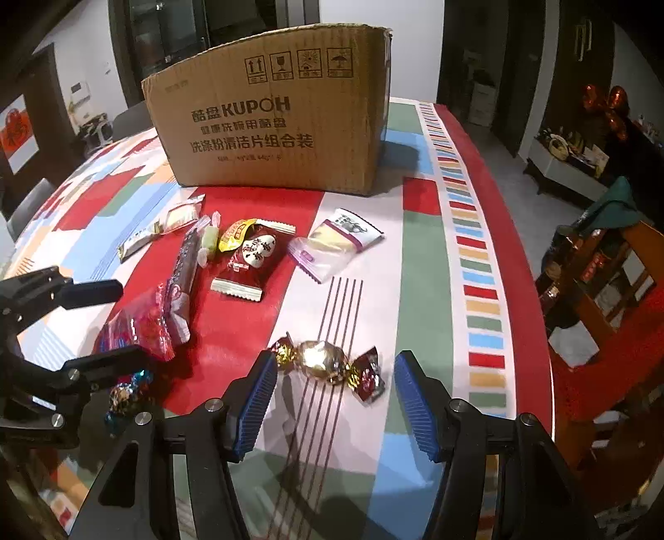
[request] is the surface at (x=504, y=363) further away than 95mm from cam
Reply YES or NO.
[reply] YES
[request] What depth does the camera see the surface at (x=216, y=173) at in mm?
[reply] About 232mm
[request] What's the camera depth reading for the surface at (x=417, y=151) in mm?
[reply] About 281mm
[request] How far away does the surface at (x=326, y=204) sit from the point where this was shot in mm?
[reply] About 215mm
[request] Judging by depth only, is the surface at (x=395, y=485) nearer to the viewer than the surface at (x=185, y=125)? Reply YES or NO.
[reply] YES
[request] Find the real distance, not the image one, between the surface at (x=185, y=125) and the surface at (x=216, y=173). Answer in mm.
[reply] About 66mm
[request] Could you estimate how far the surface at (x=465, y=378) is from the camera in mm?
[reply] About 124mm
